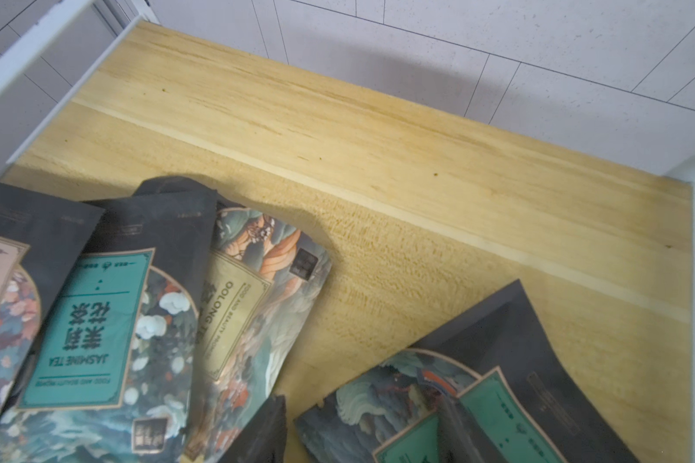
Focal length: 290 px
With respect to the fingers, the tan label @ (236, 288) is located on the left.
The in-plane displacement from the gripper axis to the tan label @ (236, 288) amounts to 47 mm to the left and 26 mm up.
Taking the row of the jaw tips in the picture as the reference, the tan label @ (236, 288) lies above it.
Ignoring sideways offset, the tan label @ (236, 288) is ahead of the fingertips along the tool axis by 1 inch.
